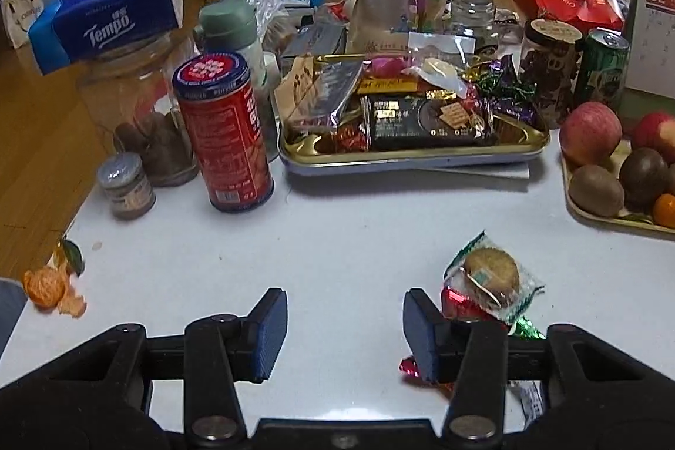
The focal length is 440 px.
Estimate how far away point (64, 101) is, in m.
1.384
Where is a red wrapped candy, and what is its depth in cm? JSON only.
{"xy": [465, 307], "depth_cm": 32.2}
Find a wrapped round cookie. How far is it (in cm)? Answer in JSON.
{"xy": [492, 278], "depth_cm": 35.2}
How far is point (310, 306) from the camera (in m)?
0.372
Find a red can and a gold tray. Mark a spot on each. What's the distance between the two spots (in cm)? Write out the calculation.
Red can: pixel (224, 131), depth ≈ 38.8 cm
Gold tray: pixel (418, 157), depth ≈ 43.4 cm
Offset in the image plane ≈ 18.5 cm
Depth offset = 43.4 - 38.8 = 4.6 cm
Total distance = √(offset in the image plane² + depth offset²) = √(18.5² + 4.6²) = 19.1 cm
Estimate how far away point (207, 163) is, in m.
0.415
